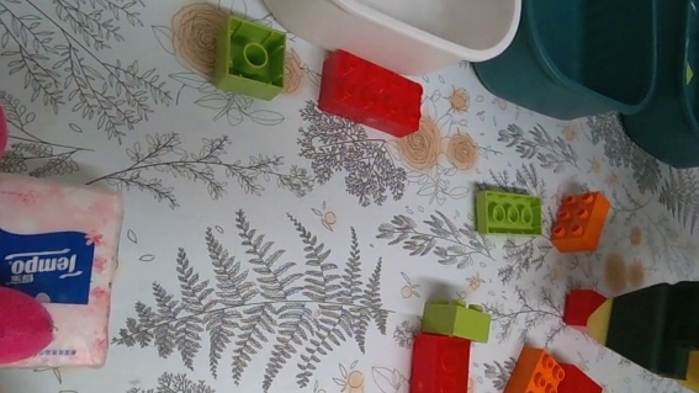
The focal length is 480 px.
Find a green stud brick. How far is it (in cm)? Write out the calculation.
Position in the image: (252, 49)
Opposite edges: (243, 92), (259, 25)
Size in the image = √((259 − 243)² + (92 − 25)²) = 69 px
True size ≈ 3.5 cm
Distance = focal length × true size ÷ size in the image = 480 × 3.5 ÷ 69 = 24.3 cm
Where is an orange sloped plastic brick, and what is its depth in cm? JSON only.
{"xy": [531, 388], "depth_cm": 35.7}
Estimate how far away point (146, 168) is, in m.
0.235
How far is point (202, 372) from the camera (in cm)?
24.6
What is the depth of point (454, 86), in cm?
35.3
